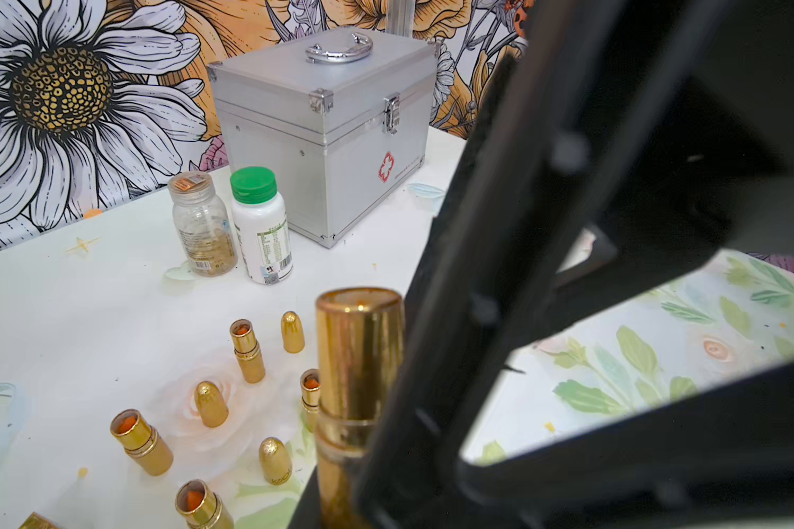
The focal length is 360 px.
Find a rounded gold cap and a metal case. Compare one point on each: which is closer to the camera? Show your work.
Rounded gold cap: pixel (273, 455), depth ~ 23.4 cm
Metal case: pixel (330, 117), depth ~ 33.6 cm
Depths: 23.4 < 33.6
Closer to the camera: rounded gold cap
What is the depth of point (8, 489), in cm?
24.6
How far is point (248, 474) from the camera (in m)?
0.258
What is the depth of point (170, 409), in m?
0.290
